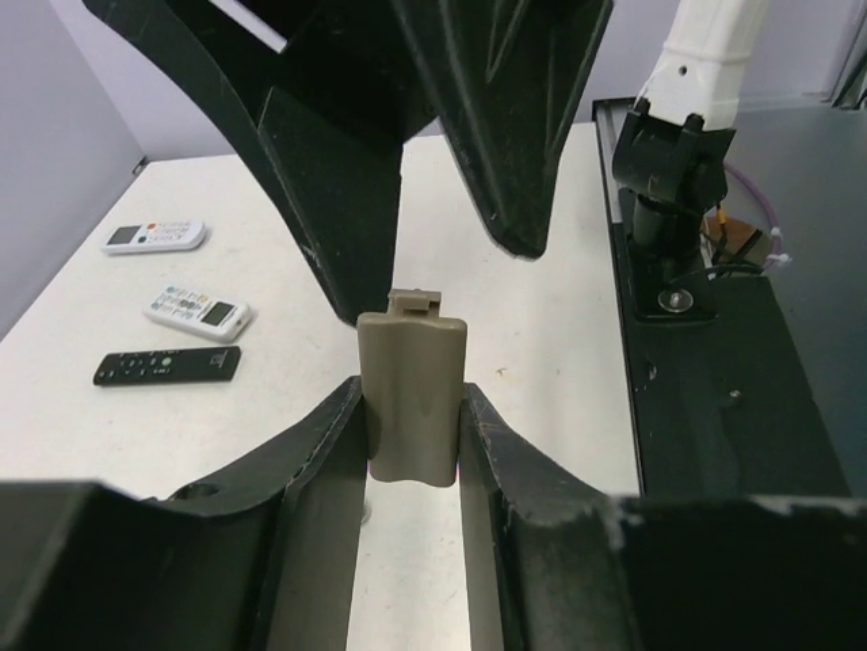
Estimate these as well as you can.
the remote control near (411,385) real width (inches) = 0.9
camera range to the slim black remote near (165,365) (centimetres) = 53.1
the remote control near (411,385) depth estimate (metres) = 0.124
